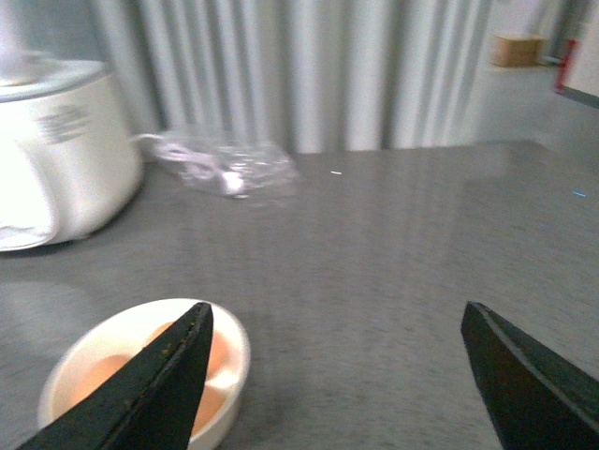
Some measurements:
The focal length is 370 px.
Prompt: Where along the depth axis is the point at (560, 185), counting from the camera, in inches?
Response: 21 in

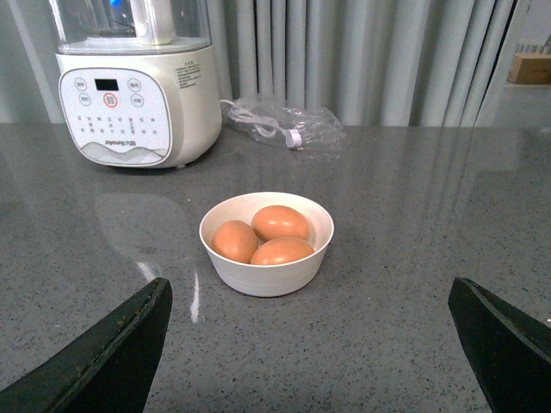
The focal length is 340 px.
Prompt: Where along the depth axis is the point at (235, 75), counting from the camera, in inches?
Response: 27 in

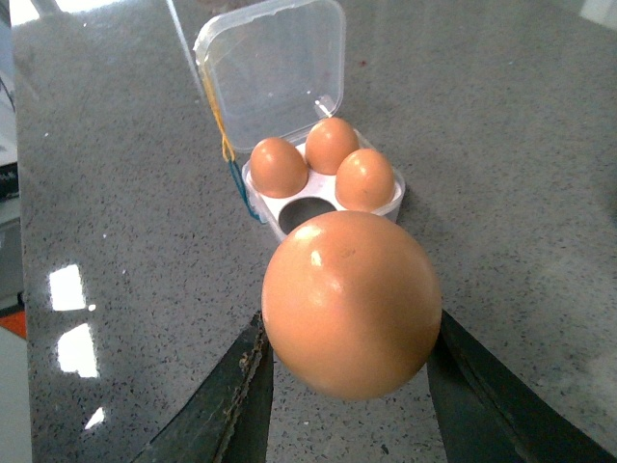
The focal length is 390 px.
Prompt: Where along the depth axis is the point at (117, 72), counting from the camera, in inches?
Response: 19 in

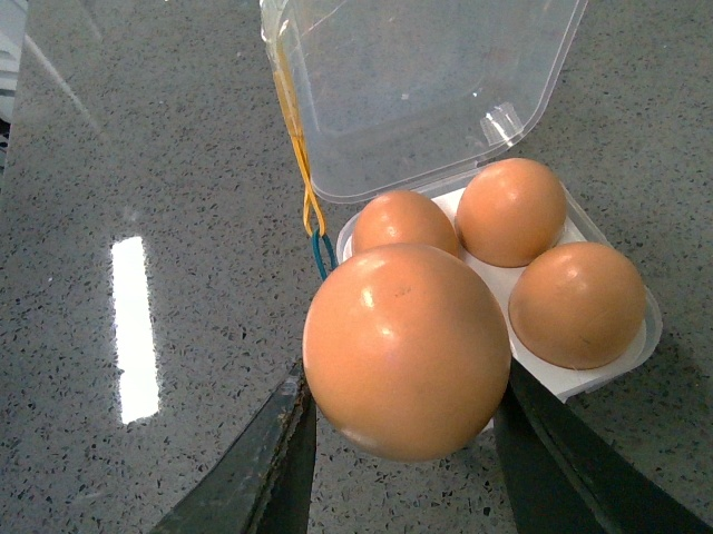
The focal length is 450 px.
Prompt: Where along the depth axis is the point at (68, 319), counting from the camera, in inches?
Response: 9 in

